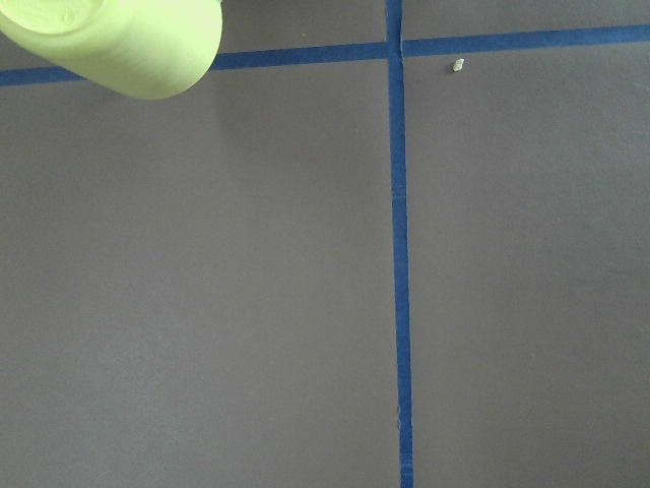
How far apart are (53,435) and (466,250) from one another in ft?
1.136

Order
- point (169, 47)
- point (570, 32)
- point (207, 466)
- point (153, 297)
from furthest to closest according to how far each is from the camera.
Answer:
1. point (207, 466)
2. point (153, 297)
3. point (570, 32)
4. point (169, 47)

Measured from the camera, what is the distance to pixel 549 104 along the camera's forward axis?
300 millimetres

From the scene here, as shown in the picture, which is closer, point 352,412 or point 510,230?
point 510,230

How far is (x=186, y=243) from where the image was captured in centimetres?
33.0

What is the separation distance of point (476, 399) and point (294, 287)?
15.9cm

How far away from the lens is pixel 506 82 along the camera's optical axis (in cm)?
29.9

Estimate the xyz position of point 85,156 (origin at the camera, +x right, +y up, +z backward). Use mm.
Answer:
(-162, 61, -319)

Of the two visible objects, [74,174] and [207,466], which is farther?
[207,466]

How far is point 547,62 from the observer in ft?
0.967

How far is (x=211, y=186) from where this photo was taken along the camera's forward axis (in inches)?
12.62

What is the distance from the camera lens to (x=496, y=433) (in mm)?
354

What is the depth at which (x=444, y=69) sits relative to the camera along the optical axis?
11.75 inches

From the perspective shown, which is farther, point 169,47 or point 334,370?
point 334,370

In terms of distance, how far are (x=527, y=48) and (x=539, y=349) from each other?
0.204 metres

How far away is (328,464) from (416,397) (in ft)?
0.289

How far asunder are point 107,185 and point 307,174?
137mm

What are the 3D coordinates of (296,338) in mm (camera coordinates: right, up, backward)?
(-21, -66, -343)

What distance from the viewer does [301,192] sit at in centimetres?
31.9

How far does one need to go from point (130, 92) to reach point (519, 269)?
0.263 meters

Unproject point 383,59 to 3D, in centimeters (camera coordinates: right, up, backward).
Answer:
(3.7, 11.8, -29.8)

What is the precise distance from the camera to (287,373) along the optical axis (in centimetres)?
35.0

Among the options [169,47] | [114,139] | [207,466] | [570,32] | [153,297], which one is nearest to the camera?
[169,47]
